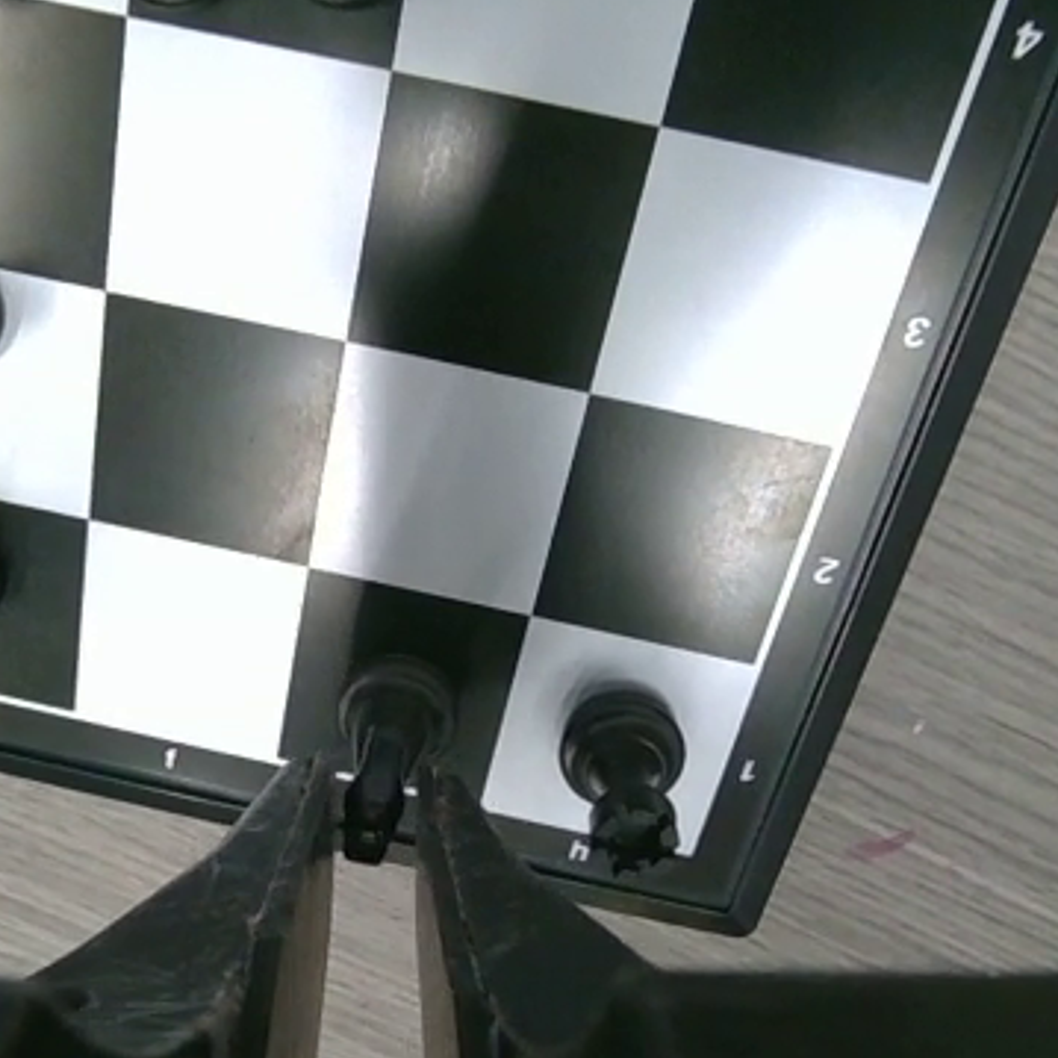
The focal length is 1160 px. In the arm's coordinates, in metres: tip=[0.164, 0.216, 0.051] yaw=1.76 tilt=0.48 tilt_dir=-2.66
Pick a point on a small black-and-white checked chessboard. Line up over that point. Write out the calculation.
Small black-and-white checked chessboard: at (514, 322)
Spot straight below the gripper: (368, 797)
Offset right in the image: about 0.015 m
Offset up in the image: about 0.057 m
Image right, in the arm's axes = (cos(yaw), sin(yaw)) = (cos(1.76), sin(1.76)) = (-0.188, 0.982)
Image up, in the arm's axes = (-sin(yaw), cos(yaw)) = (-0.982, -0.188)
Move = offset right * image right + offset up * image up = 0.015 * (-0.188, 0.982) + 0.057 * (-0.982, -0.188) = (-0.059, 0.004) m
Goal = tip + move = (0.164, 0.216) + (-0.059, 0.004) = (0.105, 0.220) m
Distance to move = sqrt((-0.059)^2 + 0.004^2) = 0.059 m
Lined up to begin with (within 0.02 m)? 0.059 >= 0.02, so no
